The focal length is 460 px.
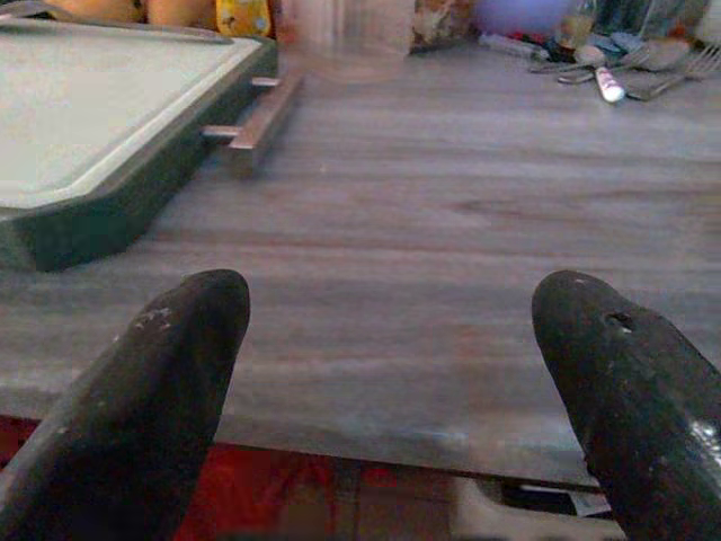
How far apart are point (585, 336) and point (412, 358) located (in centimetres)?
6.0

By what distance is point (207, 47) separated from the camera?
0.320m

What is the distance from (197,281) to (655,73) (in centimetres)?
46.7

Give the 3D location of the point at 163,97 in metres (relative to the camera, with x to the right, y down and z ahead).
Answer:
(-0.101, -0.086, 0.230)

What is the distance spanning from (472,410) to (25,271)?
0.147 metres

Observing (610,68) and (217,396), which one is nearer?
(217,396)

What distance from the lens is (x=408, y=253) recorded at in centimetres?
17.2

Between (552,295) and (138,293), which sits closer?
(552,295)

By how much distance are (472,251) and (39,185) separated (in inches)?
6.04

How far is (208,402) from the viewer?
78 millimetres

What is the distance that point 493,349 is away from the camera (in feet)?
0.447

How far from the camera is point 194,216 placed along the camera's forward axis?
0.596 ft

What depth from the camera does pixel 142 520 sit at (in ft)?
0.199

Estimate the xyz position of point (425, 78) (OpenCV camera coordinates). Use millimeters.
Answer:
(47, -148, 355)

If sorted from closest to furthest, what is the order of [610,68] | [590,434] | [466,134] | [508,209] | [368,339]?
1. [590,434]
2. [368,339]
3. [508,209]
4. [466,134]
5. [610,68]

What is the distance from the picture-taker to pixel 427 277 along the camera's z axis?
0.161 m

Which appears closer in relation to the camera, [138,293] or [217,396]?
[217,396]

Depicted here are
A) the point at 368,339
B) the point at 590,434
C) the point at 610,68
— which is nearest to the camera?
the point at 590,434

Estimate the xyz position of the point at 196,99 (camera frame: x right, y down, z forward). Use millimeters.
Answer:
(-85, -86, 231)

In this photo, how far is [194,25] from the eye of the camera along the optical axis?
38.0 cm

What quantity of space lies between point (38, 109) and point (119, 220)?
98 millimetres

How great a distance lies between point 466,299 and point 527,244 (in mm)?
46

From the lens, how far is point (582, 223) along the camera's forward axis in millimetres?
194
